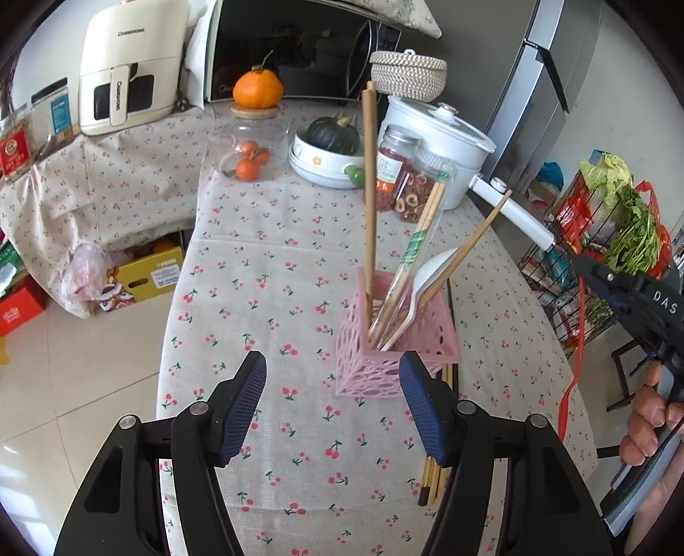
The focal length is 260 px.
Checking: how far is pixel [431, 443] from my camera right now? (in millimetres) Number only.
72
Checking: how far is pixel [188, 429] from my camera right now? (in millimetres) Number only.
62
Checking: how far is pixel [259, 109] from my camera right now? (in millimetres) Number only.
339
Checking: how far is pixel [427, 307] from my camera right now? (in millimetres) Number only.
221
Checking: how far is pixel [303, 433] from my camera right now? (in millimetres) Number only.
205
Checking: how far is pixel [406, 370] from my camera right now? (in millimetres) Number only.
106
